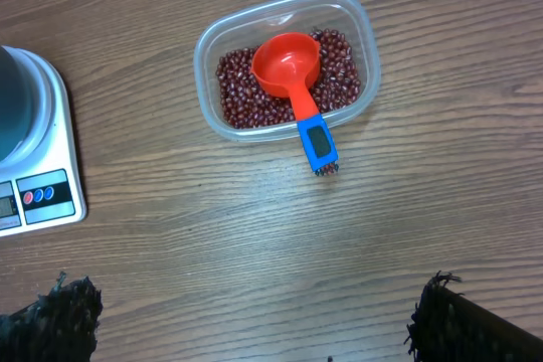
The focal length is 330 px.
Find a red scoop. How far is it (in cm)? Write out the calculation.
Position in the image: (286, 64)
Edge pixels: (255, 76), (317, 76)
Apparent span = 317 - 255 = 62 px
Physical span: about 6.0 cm
Distance = focal length * physical span / apparent span = 330 * 6.0 / 62 = 31.9 cm
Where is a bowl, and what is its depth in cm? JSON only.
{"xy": [249, 26], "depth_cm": 30.3}
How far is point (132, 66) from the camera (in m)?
0.390
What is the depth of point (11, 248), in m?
0.403
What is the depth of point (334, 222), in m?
0.340
